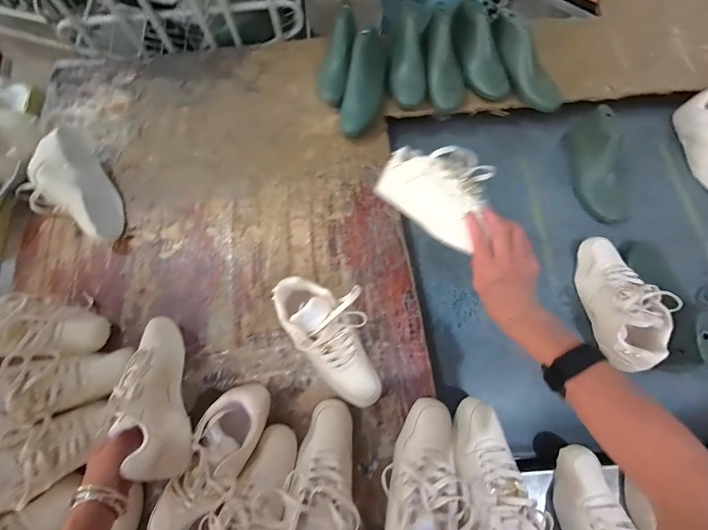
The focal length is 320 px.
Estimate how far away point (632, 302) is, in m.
0.57
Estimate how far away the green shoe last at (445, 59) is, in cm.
73.9
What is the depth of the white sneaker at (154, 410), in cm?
49.6
